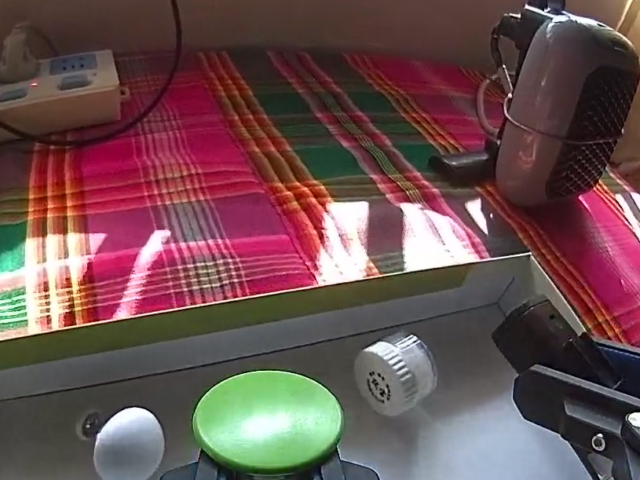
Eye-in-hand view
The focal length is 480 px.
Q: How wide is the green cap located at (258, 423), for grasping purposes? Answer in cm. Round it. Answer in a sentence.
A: The green cap located at (258, 423) is approximately 3cm in width.
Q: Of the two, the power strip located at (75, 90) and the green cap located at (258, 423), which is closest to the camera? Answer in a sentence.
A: The nearer to the camera, of the power strip located at (75, 90) and the green cap located at (258, 423), is the green cap.
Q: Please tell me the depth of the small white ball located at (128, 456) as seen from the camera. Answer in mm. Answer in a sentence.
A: The distance between the lens and the small white ball located at (128, 456) is 134mm.
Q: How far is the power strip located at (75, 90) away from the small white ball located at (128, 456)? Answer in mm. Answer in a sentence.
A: The distance separating the power strip located at (75, 90) and the small white ball located at (128, 456) is roughly 234mm.
